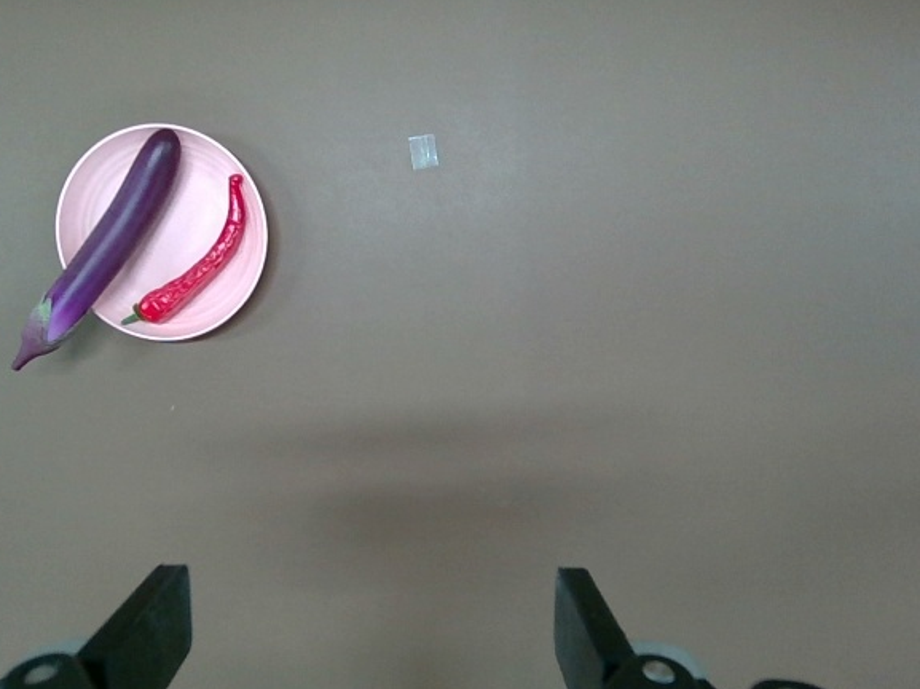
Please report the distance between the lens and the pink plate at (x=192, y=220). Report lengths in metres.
about 0.587 m
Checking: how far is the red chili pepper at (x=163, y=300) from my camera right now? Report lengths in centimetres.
about 57.9 cm
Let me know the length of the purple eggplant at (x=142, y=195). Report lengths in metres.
about 0.238 m
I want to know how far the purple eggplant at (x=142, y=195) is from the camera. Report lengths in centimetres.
about 55.2 cm
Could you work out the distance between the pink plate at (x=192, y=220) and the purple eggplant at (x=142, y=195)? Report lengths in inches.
about 2.0 in
